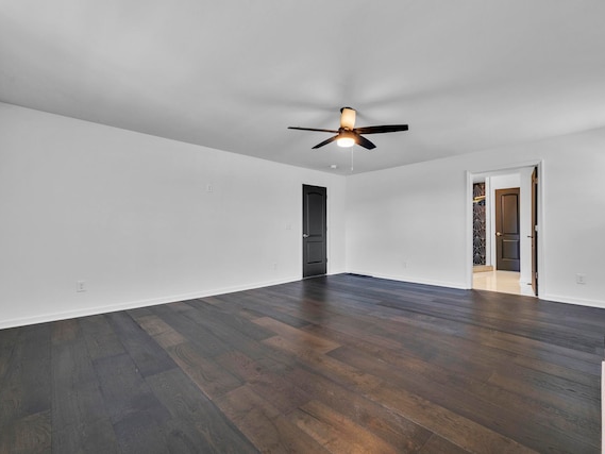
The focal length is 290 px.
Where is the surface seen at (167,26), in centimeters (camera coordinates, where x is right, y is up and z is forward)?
(-92, 137, 200)

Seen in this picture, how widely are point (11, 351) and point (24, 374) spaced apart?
0.63 m

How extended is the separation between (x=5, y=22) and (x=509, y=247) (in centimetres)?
936

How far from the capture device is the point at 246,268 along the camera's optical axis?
5.29 metres

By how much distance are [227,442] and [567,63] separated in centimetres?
361

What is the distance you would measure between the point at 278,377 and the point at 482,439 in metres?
1.29

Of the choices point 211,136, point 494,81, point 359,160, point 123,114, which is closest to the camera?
point 494,81

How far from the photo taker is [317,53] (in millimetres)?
2240

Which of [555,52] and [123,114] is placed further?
[123,114]

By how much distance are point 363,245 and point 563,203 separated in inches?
143

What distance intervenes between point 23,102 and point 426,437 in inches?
186

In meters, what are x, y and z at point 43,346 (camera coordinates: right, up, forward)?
(-2.40, -1.11, 2.76)

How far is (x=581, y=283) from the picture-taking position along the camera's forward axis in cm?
392

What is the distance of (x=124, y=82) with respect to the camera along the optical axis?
2741 millimetres

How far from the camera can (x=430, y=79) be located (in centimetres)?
256

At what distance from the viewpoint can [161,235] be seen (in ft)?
14.1

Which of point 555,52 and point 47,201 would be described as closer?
point 555,52

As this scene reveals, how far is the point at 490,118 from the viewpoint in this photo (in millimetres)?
3447

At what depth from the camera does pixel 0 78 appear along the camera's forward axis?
2712 millimetres

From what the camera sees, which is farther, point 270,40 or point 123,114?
point 123,114

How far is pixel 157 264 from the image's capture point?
14.0 feet

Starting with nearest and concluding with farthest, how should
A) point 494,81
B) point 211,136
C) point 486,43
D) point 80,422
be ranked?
point 80,422
point 486,43
point 494,81
point 211,136

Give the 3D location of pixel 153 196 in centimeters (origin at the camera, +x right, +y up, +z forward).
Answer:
(-214, 44, 425)
